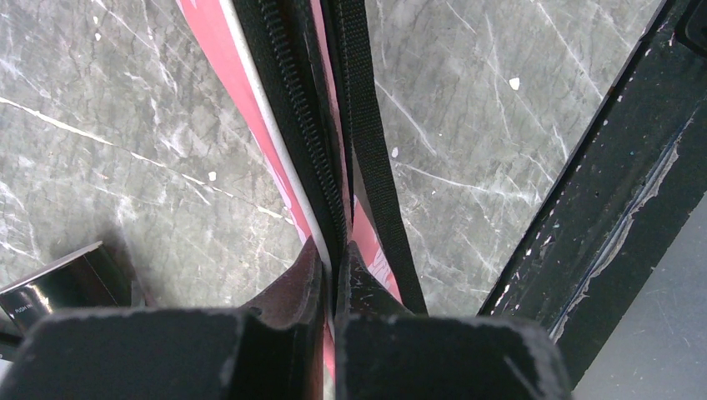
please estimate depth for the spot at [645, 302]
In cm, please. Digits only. 32.8
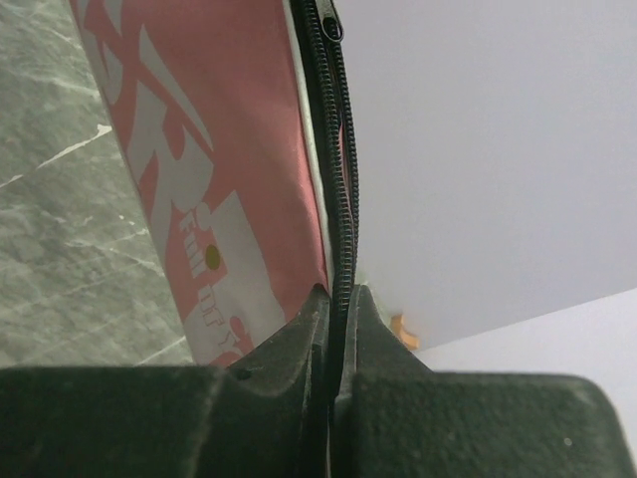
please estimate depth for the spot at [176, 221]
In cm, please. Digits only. 19.8
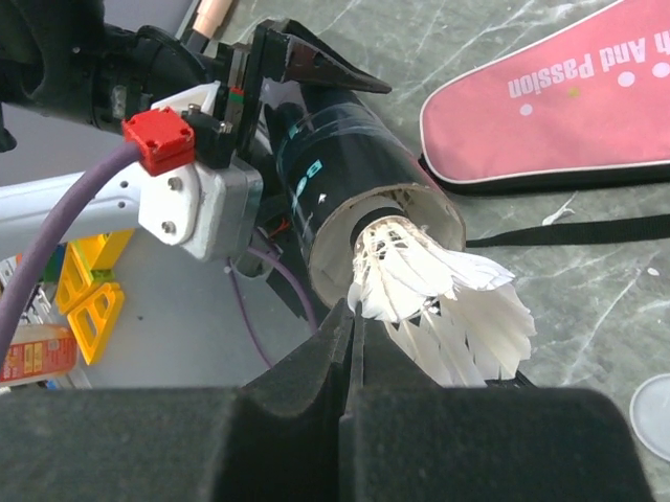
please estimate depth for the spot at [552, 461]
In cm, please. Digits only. 2.9
